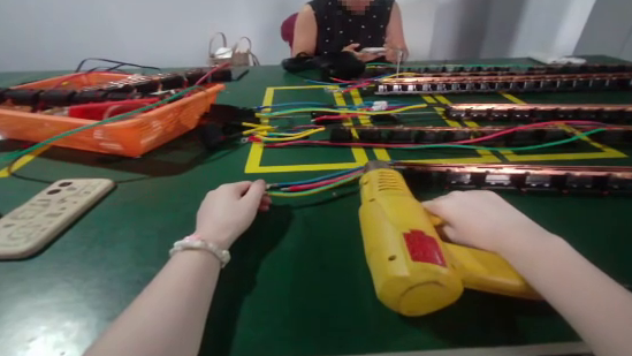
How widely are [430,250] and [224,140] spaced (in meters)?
0.454

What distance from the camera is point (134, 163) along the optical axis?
1.992ft

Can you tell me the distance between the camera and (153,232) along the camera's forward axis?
0.457 meters

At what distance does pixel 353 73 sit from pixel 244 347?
929 millimetres

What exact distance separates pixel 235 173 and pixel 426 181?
0.931ft

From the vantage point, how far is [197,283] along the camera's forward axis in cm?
32.8

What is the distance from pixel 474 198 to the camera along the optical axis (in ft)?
1.196

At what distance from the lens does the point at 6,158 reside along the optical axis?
0.626 metres

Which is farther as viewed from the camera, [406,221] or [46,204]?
[46,204]

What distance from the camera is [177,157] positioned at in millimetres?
623

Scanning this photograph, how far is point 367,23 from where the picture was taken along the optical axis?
1261mm

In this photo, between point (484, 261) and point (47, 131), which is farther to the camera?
point (47, 131)

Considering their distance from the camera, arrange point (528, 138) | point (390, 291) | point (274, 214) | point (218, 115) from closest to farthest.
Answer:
point (390, 291)
point (274, 214)
point (528, 138)
point (218, 115)

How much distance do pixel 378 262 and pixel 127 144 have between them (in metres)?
0.477

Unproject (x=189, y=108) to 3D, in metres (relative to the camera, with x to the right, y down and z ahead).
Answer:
(-0.232, -0.171, 0.672)

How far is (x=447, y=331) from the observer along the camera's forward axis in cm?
32.2

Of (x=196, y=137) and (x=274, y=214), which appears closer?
(x=274, y=214)

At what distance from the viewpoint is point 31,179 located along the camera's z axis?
56.3 centimetres

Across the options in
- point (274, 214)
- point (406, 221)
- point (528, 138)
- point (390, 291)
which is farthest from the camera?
point (528, 138)

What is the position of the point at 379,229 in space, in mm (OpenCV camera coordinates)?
(59, 62, 352)

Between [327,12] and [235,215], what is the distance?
1.181 metres

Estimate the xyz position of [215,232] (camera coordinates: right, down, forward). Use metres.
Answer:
(-0.098, 0.069, 0.378)

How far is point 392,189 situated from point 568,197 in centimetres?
25.8
